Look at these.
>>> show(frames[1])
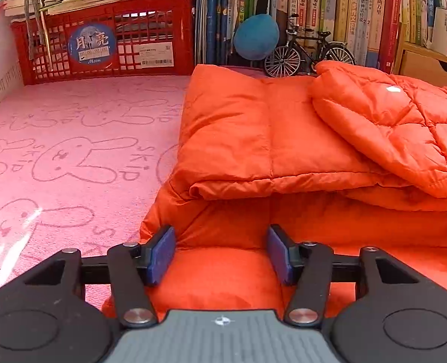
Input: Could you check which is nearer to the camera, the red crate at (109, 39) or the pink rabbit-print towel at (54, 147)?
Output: The nearer one is the pink rabbit-print towel.
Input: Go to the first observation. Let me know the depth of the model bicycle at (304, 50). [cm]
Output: Depth: 40.7 centimeters.
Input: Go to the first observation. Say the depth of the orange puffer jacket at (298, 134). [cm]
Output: It's 17.5 centimeters away.
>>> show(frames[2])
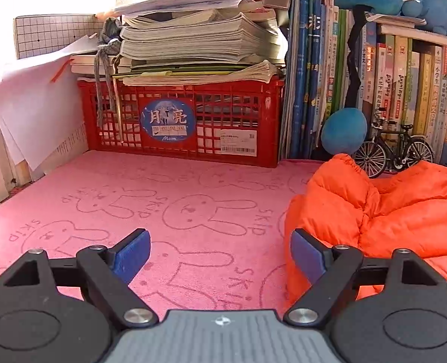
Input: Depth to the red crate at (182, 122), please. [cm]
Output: Its depth is about 44.8 centimeters.
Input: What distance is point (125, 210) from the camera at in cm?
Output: Point (125, 210) sits about 32.1 centimeters away.
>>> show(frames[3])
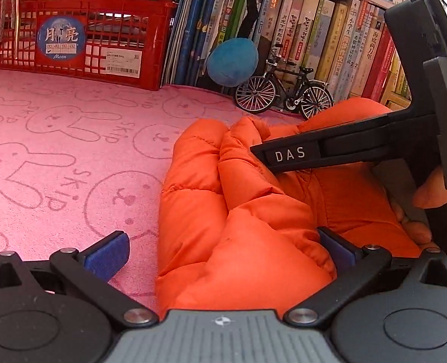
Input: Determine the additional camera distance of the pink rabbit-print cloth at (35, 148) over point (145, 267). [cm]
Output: The pink rabbit-print cloth at (35, 148) sits 6.2 centimeters further back.
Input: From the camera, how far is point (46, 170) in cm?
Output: Maybe 19.4 centimeters.
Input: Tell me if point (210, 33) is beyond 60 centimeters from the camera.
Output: No.
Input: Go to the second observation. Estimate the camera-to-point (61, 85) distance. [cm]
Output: 42.5 centimeters, roughly.
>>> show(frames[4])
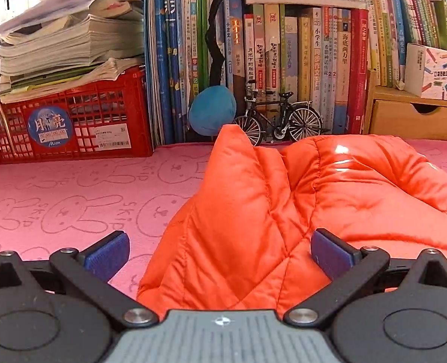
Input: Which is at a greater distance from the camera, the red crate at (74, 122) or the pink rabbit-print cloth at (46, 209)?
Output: The red crate is the more distant one.
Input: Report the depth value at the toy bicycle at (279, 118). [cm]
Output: That's 44.4 centimeters.
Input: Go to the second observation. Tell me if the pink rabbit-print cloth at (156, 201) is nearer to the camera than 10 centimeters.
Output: No.
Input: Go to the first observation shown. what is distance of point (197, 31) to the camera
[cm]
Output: Close to 40.1 centimeters.
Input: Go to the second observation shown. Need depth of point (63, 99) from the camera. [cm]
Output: Estimated at 43.6 centimeters.
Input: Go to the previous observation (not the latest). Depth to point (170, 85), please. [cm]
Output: Its depth is about 40.5 centimeters.
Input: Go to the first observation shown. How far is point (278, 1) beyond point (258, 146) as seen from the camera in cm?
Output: 21.8 centimeters.
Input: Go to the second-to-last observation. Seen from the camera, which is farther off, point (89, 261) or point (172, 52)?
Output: Probably point (172, 52).
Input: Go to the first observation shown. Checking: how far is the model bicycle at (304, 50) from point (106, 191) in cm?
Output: Roughly 37.2 centimeters.
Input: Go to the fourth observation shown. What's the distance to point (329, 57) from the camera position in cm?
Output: 40.6 centimeters.
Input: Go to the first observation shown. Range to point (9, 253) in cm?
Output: Somewhere near 14.9 centimeters.
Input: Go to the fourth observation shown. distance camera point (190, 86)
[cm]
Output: Roughly 40.3 centimeters.
